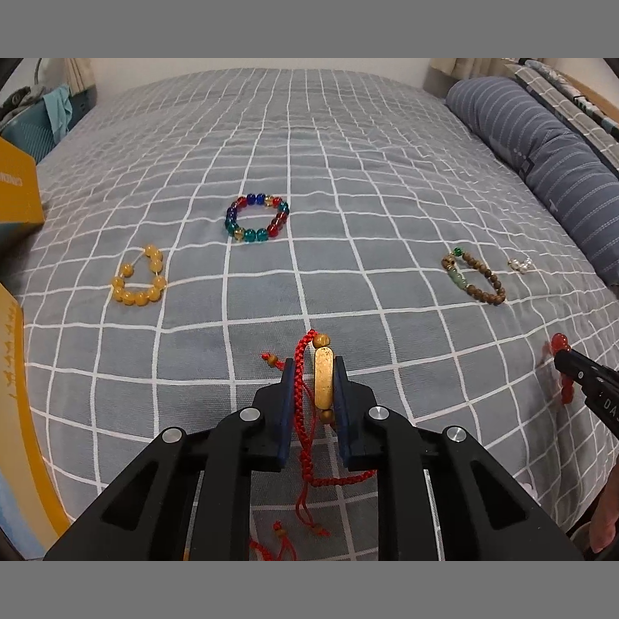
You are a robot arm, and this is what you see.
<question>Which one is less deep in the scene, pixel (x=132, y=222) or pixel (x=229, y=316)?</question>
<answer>The nearer one is pixel (x=229, y=316).</answer>
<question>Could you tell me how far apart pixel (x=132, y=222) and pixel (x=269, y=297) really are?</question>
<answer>My estimate is 17 cm.</answer>
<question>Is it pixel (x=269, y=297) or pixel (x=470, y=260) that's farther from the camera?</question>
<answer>Pixel (x=470, y=260), it's more distant.</answer>
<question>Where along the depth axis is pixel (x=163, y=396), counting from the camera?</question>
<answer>12 cm.</answer>
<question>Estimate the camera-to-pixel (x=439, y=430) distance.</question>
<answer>Estimated at 13 cm.</answer>
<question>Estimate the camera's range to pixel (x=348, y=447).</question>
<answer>About 6 cm from the camera.</answer>
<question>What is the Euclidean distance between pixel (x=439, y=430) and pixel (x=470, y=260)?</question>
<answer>roughly 16 cm</answer>
